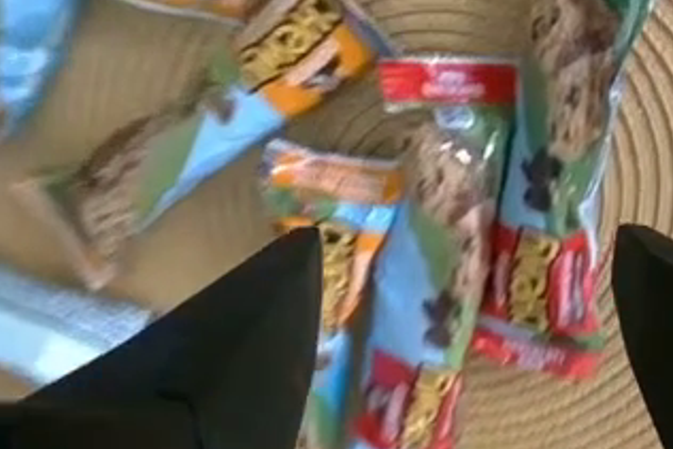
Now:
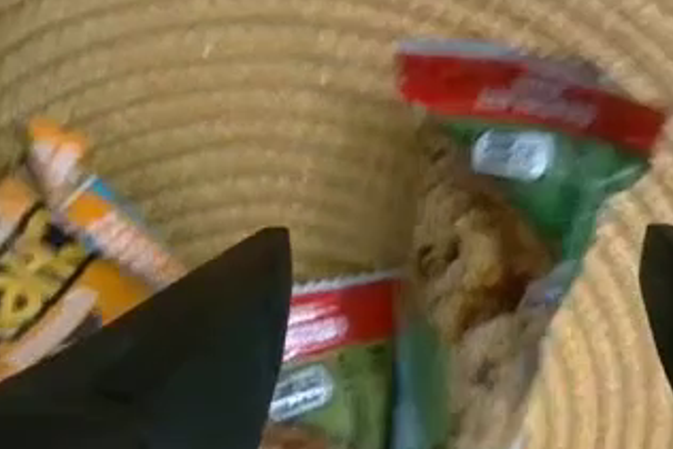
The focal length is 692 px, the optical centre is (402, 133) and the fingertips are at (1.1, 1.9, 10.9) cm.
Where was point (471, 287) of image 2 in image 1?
[565, 40]
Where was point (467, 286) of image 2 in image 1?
[563, 39]
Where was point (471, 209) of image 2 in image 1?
out of view
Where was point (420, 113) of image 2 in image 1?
out of view
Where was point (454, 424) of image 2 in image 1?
[552, 132]
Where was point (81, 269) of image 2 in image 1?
[334, 27]
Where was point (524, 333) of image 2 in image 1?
[603, 76]
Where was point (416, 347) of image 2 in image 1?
[528, 94]
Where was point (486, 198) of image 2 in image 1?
out of view
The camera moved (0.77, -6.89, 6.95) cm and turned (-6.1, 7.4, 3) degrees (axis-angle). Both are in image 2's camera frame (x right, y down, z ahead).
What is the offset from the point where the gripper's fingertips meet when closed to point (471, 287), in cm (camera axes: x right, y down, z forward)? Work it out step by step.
In image 1: (565, 40)
Lens distortion: small
With the camera's turn undone = (565, 40) rotated by (6.1, -7.4, -3) degrees = (468, -40)
Disparity in y = -40 - 287 = -327 px
Pixels from centre = -40 - 133 = -173 px
Depth = (focal length * move down - pixels from centre * move ahead) / disparity = (692 * (-6.89) - (-173) * 6.95) / (-327) = (-4767.88 - (-1202.35)) / (-327) = -3565.53 / (-327) = 10.9 cm
Right of the camera = (x - centre x) * depth / focal length = (471 - 402) * 10.9 / 692 = 1.1 cm
Down from the camera = (y - centre y) * depth / focal length = (287 - 133) * 10.9 / 692 = 2.4 cm
From the fingertips = (right, down, depth) - fingertips = (1.1, 2.4, 10.9) - (1.1, 1.9, 10.9) = (0.0, 0.5, 0.0) cm
Between the fingers? yes
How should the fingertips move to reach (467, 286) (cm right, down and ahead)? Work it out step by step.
In image 1: (563, 39)
Lens distortion: small
With the camera's turn undone = (563, 39) rotated by (6.1, -7.4, -3) degrees = (466, -41)
Disparity in y = -41 - 286 = -327 px
Pixels from centre = -41 - 133 = -174 px
Depth = (focal length * move down - pixels from centre * move ahead) / disparity = (692 * (-6.89) - (-174) * 6.95) / (-327) = (-4767.88 - (-1209.3)) / (-327) = -3558.58 / (-327) = 10.9 cm
Right of the camera = (x - centre x) * depth / focal length = (467 - 402) * 10.9 / 692 = 1.0 cm
Down from the camera = (y - centre y) * depth / focal length = (286 - 133) * 10.9 / 692 = 2.4 cm
From the fingertips = (right, down, depth) - fingertips = (1.0, 2.4, 10.9) - (1.1, 1.9, 10.9) = (-0.1, 0.5, 0.0) cm
Between the fingers? yes
